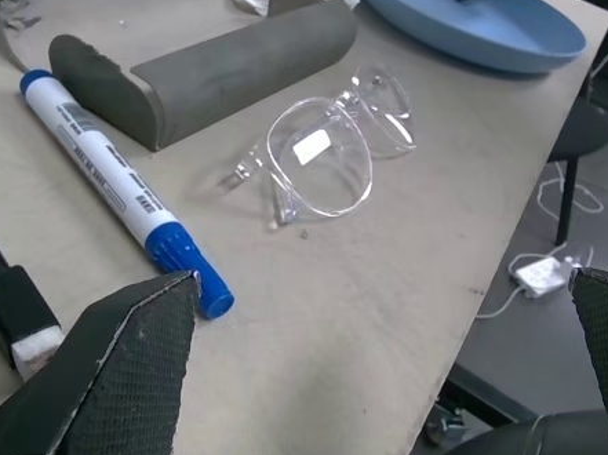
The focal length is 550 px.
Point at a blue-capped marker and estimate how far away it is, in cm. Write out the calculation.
Position in the image: (156, 229)
Opposite edges: (109, 206), (142, 179)
Span in pixels = √((142 − 109)² + (206 − 179)²) = 43 px
Actual span ≈ 1.1 cm
Depth = focal length × actual span ÷ span in pixels = 550 × 1.1 ÷ 43 = 14.1 cm
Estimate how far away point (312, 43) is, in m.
0.22
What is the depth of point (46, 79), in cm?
16.6
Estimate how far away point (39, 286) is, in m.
0.12
